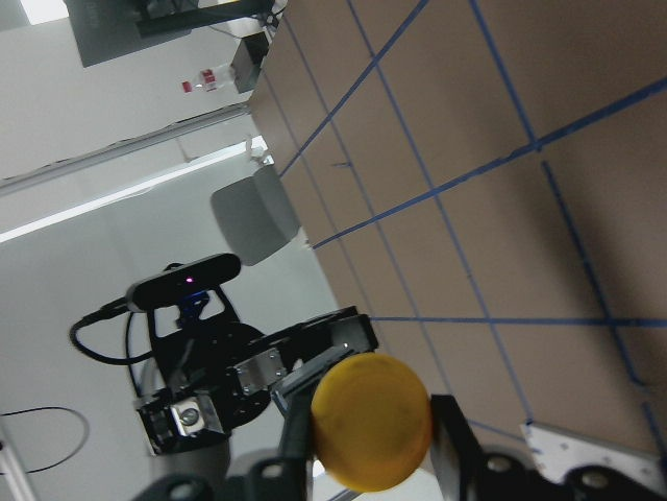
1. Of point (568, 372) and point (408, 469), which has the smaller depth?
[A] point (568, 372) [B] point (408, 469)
B
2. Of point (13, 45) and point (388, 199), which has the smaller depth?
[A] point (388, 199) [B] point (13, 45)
A
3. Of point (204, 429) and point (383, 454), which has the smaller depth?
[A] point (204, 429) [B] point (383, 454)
B
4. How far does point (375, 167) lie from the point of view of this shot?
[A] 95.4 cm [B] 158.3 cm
A
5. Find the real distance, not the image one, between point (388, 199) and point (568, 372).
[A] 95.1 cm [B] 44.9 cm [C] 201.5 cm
B
